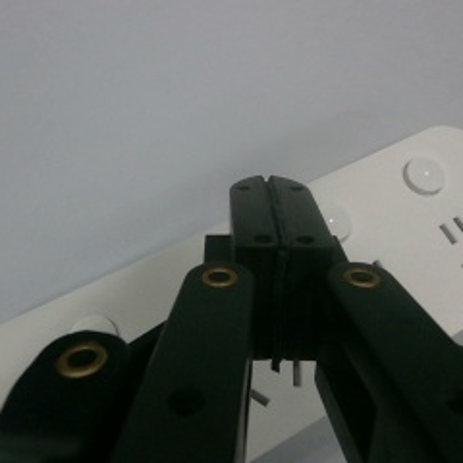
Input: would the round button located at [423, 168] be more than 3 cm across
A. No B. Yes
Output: A.
